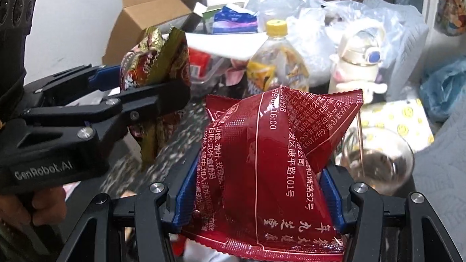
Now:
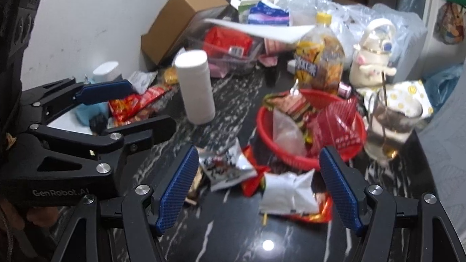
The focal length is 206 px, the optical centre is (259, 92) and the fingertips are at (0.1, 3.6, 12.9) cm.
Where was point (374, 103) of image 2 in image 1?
[350, 145]
